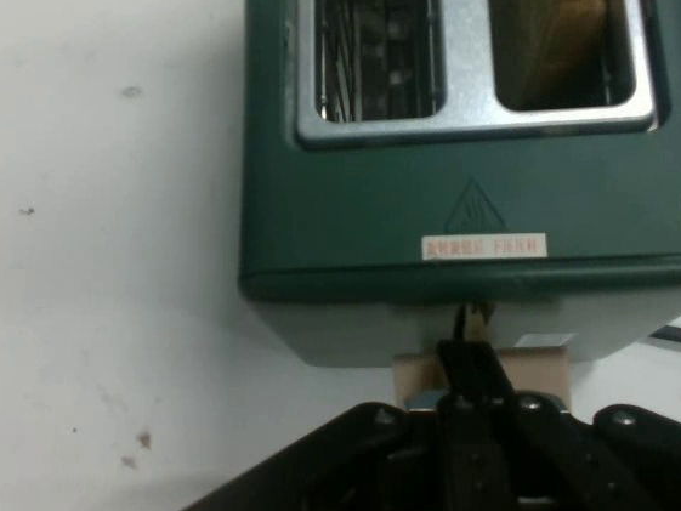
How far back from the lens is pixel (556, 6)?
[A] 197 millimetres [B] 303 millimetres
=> A
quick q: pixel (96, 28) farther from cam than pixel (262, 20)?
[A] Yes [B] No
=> A
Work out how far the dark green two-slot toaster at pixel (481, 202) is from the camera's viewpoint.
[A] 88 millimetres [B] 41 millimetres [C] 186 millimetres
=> C
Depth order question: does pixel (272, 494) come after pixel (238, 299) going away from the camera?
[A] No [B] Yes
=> A
